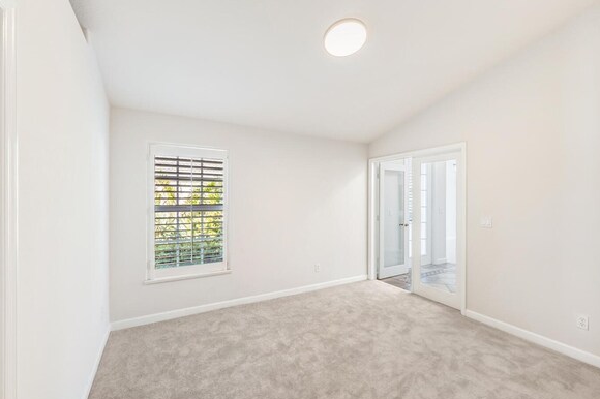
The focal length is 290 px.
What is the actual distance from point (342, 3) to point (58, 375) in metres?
2.76

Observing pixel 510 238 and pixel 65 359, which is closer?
pixel 65 359

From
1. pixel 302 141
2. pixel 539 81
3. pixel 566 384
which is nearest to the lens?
pixel 566 384

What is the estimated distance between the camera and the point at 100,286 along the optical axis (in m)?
2.54

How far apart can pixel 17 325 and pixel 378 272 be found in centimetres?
447

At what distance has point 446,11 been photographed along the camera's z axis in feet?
7.26

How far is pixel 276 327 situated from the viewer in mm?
3012

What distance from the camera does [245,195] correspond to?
3.71 meters

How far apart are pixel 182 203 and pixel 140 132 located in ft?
2.82

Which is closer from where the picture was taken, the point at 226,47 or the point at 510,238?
the point at 226,47

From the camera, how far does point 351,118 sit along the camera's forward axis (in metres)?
3.80

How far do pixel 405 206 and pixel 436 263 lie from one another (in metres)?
1.19

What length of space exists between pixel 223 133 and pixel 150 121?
0.79 metres

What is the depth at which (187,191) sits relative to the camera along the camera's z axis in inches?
133

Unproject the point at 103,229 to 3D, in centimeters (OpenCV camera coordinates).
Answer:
(-179, 28, 270)

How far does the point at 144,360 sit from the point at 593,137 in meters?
4.15

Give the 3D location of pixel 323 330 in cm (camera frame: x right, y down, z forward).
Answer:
(24, 135, 292)

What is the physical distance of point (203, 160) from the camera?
348 centimetres

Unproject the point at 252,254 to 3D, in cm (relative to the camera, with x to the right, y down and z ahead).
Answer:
(-61, 72, 376)

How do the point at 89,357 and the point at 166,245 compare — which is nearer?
the point at 89,357

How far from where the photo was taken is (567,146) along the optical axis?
2.43 m

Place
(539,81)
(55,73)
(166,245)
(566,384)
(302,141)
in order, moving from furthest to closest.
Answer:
(302,141), (166,245), (539,81), (566,384), (55,73)

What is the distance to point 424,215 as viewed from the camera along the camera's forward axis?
4025 millimetres
